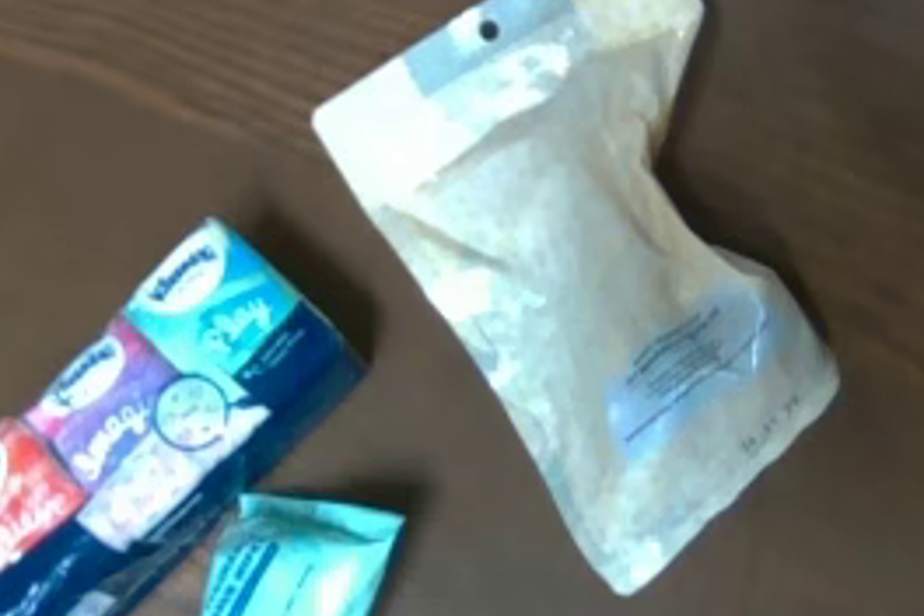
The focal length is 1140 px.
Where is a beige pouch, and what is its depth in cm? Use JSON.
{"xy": [642, 341], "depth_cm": 40.2}
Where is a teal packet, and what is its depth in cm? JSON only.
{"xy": [302, 558], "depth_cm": 39.8}
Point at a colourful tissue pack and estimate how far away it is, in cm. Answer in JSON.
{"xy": [82, 498], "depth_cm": 40.4}
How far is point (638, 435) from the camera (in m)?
0.41
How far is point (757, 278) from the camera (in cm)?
37.8
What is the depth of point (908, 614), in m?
0.41
